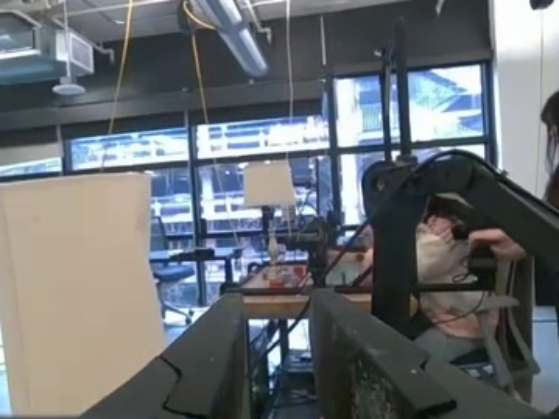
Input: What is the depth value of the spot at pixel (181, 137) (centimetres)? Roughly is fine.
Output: 481
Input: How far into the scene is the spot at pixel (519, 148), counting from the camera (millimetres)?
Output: 4294
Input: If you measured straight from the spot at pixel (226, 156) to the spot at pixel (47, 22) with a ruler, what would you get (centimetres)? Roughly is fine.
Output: 203
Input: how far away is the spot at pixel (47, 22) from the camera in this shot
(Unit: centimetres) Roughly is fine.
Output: 443
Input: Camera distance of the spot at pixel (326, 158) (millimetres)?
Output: 4628
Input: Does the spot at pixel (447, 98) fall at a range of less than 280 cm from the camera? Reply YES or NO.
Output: NO
